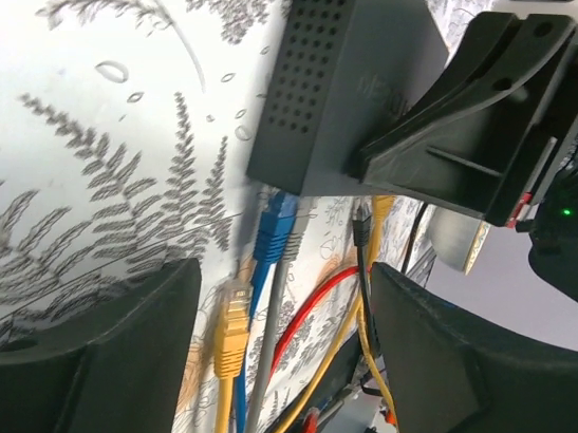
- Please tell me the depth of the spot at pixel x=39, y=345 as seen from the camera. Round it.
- Its depth is about 7 cm.
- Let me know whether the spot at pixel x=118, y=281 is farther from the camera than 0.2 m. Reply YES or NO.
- NO
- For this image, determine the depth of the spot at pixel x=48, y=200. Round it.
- 10 cm.
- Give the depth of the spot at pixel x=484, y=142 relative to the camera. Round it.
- I'd estimate 21 cm.
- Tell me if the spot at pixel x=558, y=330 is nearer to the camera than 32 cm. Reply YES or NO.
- NO
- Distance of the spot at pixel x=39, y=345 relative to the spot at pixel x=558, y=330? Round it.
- My estimate is 82 cm.
